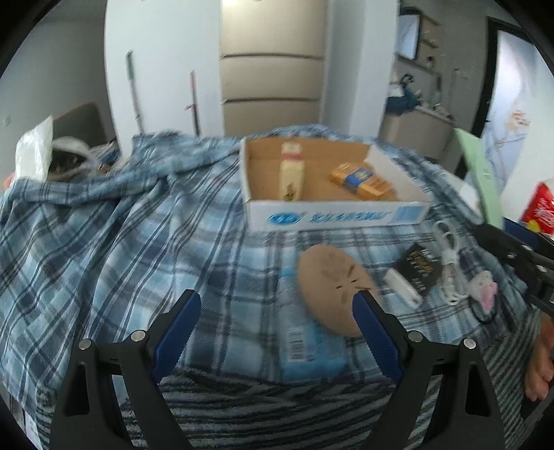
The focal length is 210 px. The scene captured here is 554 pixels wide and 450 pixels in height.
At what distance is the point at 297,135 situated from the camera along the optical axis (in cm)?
37.3

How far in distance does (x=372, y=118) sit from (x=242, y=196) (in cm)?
130.7

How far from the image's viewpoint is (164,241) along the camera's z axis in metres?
0.210

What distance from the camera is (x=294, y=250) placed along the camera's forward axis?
0.207 m

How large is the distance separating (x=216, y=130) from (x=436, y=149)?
1.818 m

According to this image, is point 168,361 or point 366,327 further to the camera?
point 366,327

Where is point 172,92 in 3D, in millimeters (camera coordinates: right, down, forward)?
(-750, -1014, 1144)

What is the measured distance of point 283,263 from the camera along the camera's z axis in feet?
0.641

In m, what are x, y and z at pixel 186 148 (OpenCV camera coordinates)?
(-0.180, -0.169, 0.372)

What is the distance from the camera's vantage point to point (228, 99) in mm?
896

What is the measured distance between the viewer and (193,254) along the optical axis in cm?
18.8

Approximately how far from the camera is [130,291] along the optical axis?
0.160 m

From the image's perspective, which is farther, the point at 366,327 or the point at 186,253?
the point at 186,253

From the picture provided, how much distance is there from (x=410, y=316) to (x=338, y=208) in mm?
129

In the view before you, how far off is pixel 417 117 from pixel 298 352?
1.662 metres

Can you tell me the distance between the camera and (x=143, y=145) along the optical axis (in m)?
0.317

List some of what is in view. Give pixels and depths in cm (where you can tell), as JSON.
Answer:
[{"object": "blue tissue pack", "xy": [308, 346], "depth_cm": 11.9}, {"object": "white-sided cardboard box", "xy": [332, 216], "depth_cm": 21.6}, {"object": "pouch", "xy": [480, 177]}, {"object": "blue plaid shirt", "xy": [104, 242], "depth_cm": 18.7}, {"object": "tan round slotted disc", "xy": [332, 287], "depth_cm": 13.7}, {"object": "plastic bag", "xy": [35, 152]}]

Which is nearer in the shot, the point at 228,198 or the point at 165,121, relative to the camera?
the point at 228,198
